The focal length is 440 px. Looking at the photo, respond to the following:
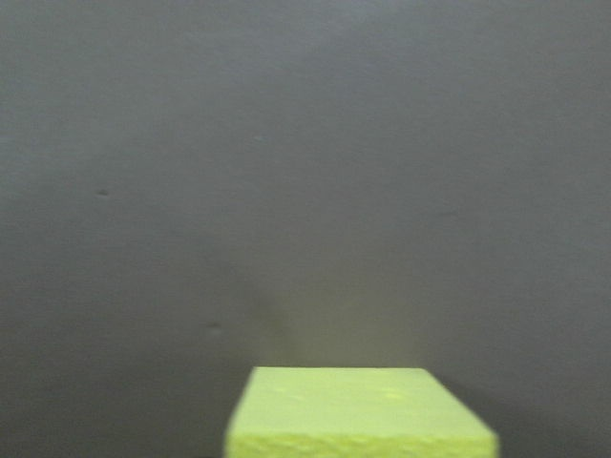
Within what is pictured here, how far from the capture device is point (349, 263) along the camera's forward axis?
16.4 cm

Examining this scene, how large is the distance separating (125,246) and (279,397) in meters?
0.081

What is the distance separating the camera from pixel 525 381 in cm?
16.2

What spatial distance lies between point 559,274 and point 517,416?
5.5 cm

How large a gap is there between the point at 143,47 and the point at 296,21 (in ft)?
0.192

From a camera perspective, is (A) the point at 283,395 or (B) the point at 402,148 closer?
(A) the point at 283,395

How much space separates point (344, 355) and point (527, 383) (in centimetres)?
6.8

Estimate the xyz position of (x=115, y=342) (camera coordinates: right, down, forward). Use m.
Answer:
(-0.069, 0.040, 0.160)

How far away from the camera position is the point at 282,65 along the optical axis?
0.168 meters

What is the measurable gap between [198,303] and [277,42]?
102 mm

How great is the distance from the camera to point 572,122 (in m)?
0.169

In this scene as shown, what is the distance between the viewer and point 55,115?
0.542 ft

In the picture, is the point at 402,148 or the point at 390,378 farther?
the point at 402,148

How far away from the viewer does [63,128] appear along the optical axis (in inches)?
6.49

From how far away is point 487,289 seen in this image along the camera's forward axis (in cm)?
16.4

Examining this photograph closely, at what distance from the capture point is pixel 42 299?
161 mm

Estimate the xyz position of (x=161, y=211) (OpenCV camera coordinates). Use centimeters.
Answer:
(-5.3, -0.7, 16.4)

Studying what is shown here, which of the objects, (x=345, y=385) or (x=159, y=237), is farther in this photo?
(x=159, y=237)

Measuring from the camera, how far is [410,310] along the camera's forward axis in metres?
0.163

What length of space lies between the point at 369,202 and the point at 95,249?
0.102m

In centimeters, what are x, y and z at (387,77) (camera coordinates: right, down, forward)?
(3.1, -5.8, 16.8)
